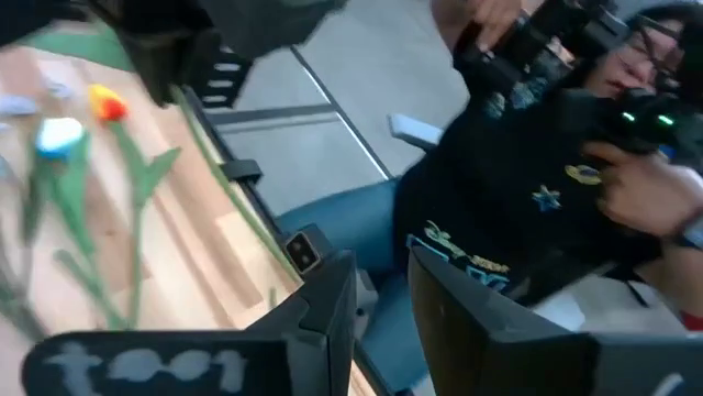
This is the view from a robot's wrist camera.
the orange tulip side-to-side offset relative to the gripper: 30.2 cm to the left
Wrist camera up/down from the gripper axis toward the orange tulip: up
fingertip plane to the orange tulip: 32.9 cm
